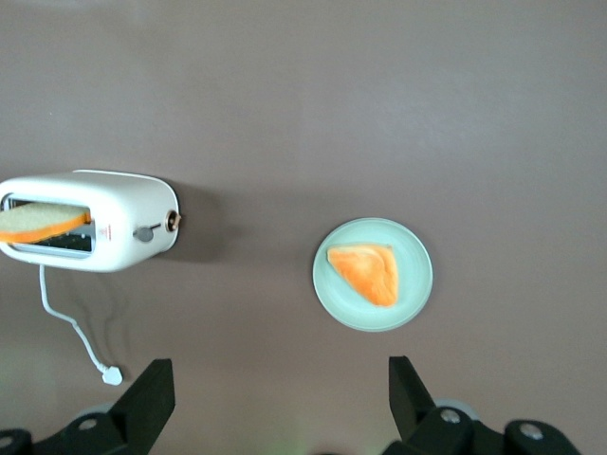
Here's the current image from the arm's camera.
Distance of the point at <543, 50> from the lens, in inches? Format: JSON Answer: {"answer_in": 21.3}
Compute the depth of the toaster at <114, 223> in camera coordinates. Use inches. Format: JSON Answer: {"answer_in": 20.0}
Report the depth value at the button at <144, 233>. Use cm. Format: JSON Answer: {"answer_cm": 52.3}
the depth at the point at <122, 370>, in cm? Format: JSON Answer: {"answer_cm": 74.9}
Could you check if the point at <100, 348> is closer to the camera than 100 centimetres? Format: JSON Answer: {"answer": true}
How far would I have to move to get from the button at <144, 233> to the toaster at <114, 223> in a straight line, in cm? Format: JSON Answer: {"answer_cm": 4.2}
